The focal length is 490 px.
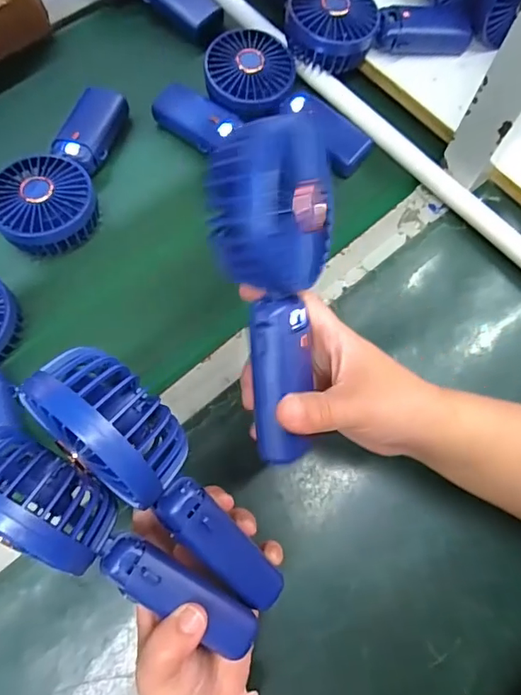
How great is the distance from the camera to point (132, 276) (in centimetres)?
46.6

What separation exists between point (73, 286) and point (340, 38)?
33.6cm

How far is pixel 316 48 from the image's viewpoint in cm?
44.9

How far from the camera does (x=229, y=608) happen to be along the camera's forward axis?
27.0 cm

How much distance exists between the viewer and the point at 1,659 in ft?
1.07

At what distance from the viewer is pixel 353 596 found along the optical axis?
35.3cm

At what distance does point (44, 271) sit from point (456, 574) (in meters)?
0.42

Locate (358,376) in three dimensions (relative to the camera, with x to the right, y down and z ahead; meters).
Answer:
(0.057, 0.017, 0.281)

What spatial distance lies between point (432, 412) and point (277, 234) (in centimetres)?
14.0

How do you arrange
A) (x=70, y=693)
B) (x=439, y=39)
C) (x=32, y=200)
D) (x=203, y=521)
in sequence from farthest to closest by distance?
(x=439, y=39), (x=32, y=200), (x=70, y=693), (x=203, y=521)

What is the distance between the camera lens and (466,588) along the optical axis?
35.6cm

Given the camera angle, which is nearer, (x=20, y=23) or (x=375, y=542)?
(x=375, y=542)

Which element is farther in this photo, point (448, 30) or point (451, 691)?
point (448, 30)

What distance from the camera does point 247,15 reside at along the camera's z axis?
19.87 inches

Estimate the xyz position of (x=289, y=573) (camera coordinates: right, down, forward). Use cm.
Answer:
(2.2, 16.7, 36.0)

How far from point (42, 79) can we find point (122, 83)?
0.274 feet

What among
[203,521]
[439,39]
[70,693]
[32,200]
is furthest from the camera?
[439,39]

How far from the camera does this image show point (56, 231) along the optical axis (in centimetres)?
40.9

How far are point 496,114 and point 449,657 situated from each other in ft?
1.31

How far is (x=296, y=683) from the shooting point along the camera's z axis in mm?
339

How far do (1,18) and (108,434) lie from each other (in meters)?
0.47

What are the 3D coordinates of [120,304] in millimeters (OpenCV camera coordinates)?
(-131, -40, 459)

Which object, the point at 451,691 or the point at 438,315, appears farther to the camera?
the point at 438,315
